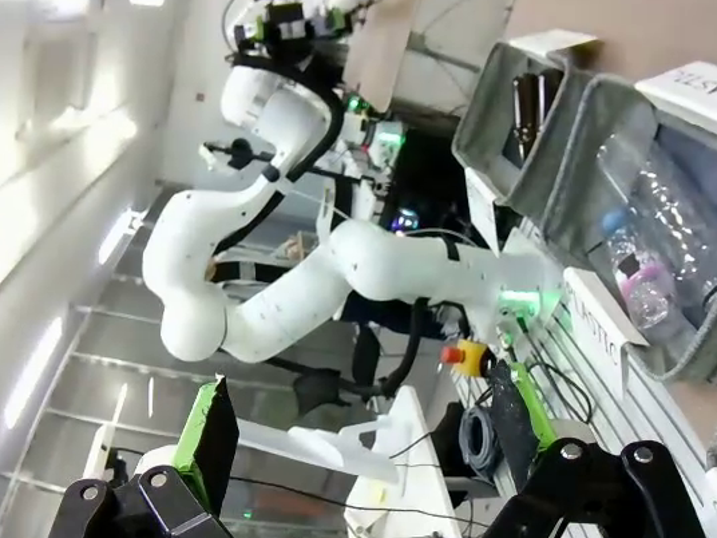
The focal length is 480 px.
* **the spot at column 62, row 206 depth from viewpoint:** 3.0 metres
* **greater camera distance (the spot at column 268, row 473, the spot at column 19, row 193):** The spot at column 268, row 473
* **Distance (the spot at column 62, row 206, the spot at column 19, row 193):** 0.7 metres
* **the spot at column 692, row 14 camera range:** 0.4 metres
* **measured depth of the spot at column 587, row 304:** 0.5 metres
* **depth at the spot at column 31, row 218:** 2.5 metres
* **the spot at column 309, row 487 range from camera:** 3.2 metres
